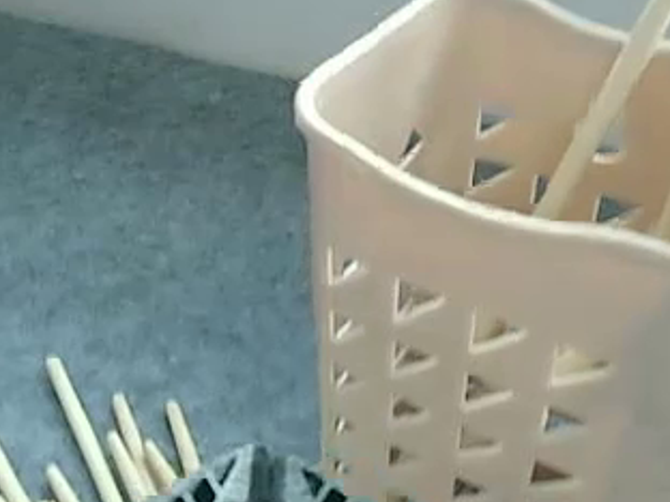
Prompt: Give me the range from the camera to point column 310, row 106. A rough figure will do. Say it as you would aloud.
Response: seventeen centimetres

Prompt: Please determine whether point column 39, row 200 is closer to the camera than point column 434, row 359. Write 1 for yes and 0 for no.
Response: 0

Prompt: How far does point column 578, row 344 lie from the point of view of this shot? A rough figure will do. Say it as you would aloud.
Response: sixteen centimetres

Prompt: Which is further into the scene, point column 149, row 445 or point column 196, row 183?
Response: point column 196, row 183

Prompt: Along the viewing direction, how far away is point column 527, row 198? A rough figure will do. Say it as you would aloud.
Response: twenty-four centimetres

